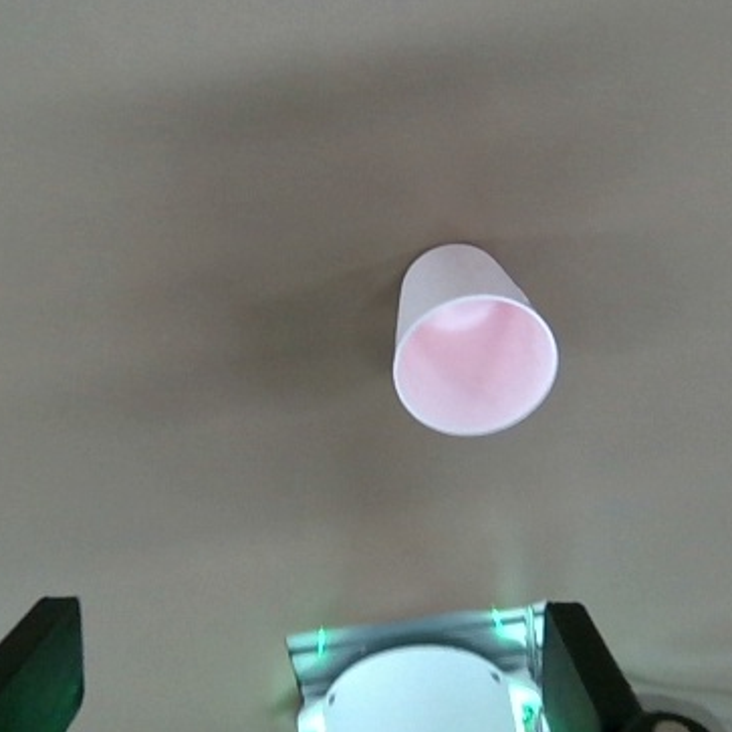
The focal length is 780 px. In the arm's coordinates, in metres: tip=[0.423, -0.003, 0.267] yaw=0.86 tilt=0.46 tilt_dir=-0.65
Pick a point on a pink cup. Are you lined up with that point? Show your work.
Pink cup: pixel (476, 329)
Going straight down, the gripper lands at: (324, 168)
Gap right in the picture ≈ 0.078 m
Gap up in the picture ≈ -0.086 m
Picture right, in the arm's axes = (cos(yaw), sin(yaw)) = (cos(0.86), sin(0.86)) = (0.652, 0.758)
Picture up, in the arm's axes = (-sin(yaw), cos(yaw)) = (-0.758, 0.652)
Move = gap right · picture right + gap up · picture up = 0.078 · (0.652, 0.758) + (-0.086) · (-0.758, 0.652) = (0.116, 0.003) m
New position = tip + move = (0.423, -0.003) + (0.116, 0.003) = (0.539, 0.000) m
Distance to move = √(0.116² + 0.003²) = 0.116 m
Lined up (within 0.02 m)? 0.116 ≥ 0.02, so no
